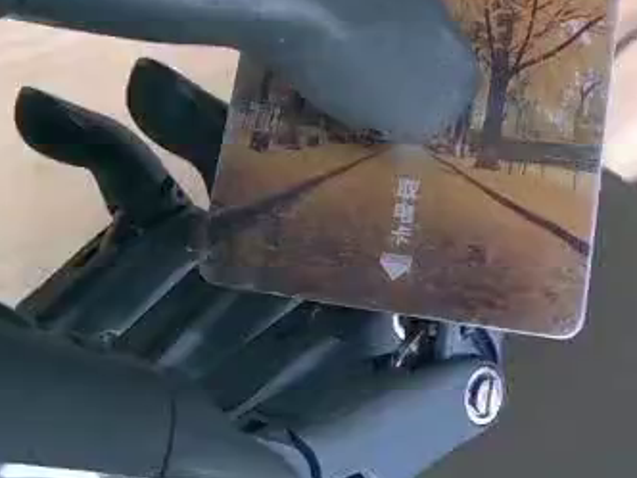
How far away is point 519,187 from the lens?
0.12 meters

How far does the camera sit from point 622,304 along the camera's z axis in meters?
0.41

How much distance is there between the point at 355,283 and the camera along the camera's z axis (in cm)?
12.1

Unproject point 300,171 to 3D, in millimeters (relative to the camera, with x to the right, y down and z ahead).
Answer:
(-2, -10, 122)

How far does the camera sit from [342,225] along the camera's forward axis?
0.12 m

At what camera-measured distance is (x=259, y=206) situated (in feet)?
0.40

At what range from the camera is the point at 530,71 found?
4.69 inches

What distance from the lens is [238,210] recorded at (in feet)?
0.40

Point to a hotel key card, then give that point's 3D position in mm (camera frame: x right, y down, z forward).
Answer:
(534, 83), at (32, -23, 119)

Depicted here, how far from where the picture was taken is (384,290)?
0.396ft
